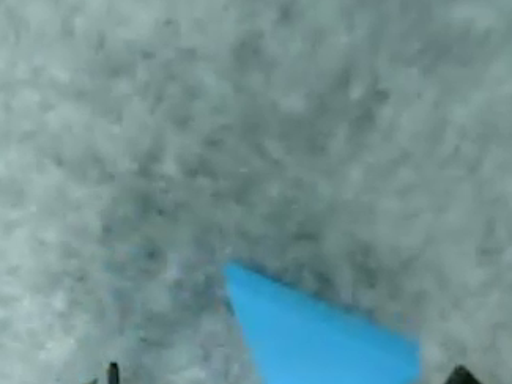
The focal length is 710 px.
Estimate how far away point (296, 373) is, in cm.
10.3
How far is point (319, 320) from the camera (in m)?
0.10
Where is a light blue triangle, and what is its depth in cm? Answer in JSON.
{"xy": [322, 369], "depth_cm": 10.2}
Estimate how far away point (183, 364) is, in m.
0.11
